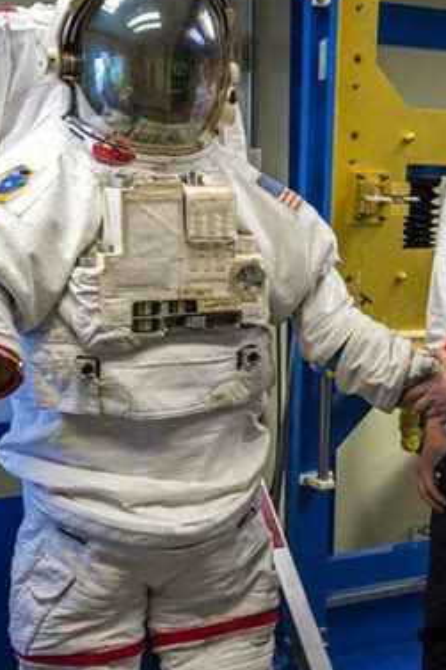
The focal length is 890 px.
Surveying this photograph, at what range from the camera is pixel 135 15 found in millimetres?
1302

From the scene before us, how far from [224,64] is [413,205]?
0.93 metres

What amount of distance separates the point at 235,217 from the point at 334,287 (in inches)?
12.1

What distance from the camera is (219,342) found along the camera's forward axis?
1407 millimetres

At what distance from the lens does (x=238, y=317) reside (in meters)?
1.40

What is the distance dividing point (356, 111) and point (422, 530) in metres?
1.39

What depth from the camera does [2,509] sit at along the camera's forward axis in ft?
5.72

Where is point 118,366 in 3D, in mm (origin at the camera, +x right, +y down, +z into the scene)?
(-154, 49, 1335)

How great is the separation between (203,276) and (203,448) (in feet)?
0.88

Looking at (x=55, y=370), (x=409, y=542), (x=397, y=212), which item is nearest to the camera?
(x=55, y=370)

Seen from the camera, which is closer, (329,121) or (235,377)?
(235,377)

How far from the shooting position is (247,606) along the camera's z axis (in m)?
1.52

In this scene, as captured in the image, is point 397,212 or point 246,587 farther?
point 397,212

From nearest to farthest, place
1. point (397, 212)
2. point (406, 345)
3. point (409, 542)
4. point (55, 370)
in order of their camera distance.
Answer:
point (55, 370) → point (406, 345) → point (397, 212) → point (409, 542)

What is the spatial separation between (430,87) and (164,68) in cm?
201

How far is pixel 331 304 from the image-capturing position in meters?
1.59

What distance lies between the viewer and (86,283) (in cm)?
131

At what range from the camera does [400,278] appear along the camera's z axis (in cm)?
219

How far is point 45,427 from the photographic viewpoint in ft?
4.53

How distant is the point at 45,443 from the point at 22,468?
0.07 m

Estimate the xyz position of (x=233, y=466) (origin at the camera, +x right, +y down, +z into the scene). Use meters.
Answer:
(0.02, 0.22, 1.46)

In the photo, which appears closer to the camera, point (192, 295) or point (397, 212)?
point (192, 295)

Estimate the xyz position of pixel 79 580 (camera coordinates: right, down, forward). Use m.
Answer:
(-0.23, 0.38, 1.39)
